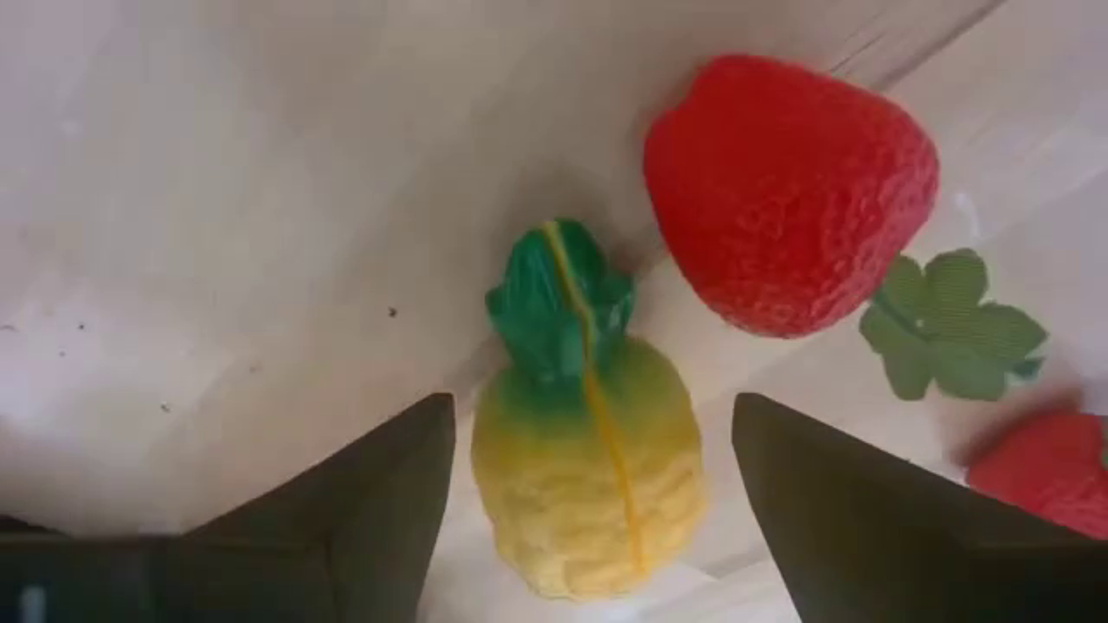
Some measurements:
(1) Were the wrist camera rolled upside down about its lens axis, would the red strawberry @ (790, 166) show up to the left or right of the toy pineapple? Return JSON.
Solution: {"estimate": "left"}
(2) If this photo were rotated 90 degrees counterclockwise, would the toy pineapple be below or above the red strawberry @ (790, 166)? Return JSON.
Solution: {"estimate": "below"}
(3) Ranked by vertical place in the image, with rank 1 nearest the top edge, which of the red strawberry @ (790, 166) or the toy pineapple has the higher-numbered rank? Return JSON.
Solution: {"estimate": "the toy pineapple"}
